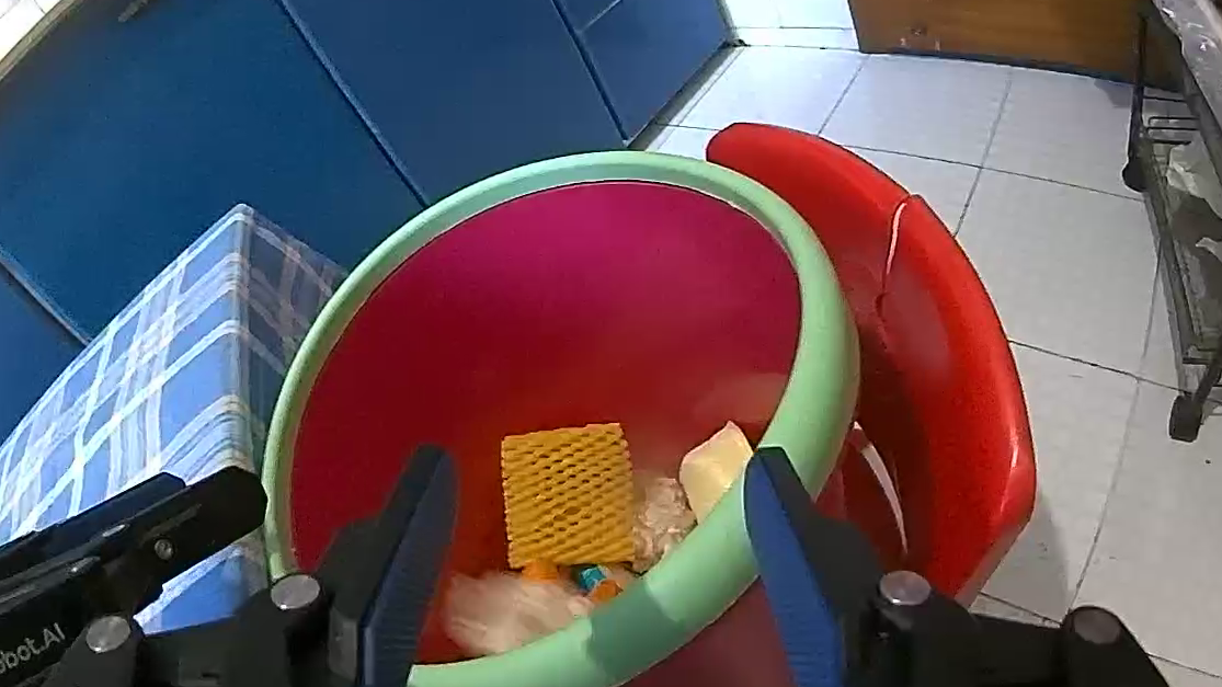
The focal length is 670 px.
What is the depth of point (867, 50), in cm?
116.3
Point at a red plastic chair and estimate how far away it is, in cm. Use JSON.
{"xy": [938, 330], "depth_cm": 23.9}
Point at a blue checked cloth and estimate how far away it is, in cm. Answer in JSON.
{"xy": [170, 353], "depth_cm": 33.5}
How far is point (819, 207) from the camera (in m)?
0.312
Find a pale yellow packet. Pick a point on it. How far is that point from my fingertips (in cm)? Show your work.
Where the fingertips would meet: at (610, 474), depth ≈ 12.9 cm
Pale yellow packet: at (716, 454), depth ≈ 41.0 cm
Forward = object depth − fingertip depth = 41.0 − 12.9 = 28.1 cm
Right of the fingertips ≈ 6.9 cm
Down from the fingertips ≈ 6.7 cm
Total distance = √(forward² + right² + down²) = √(28.1² + 6.9² + 6.7²) = 29.7 cm
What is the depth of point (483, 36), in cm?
94.4
